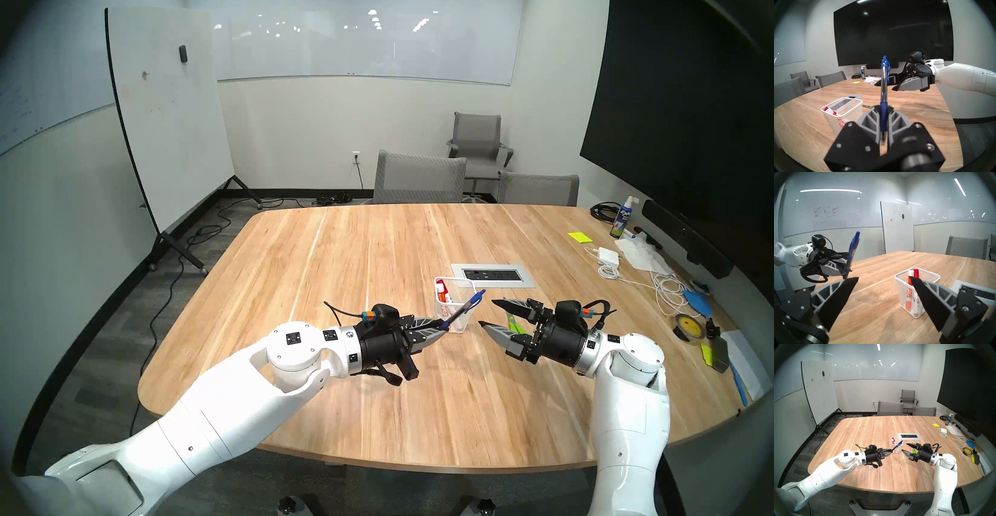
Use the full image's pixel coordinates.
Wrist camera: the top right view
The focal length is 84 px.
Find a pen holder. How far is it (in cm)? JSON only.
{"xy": [851, 100], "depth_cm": 28.4}
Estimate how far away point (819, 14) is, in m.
1.368
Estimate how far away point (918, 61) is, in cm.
25.4
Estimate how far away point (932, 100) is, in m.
0.455
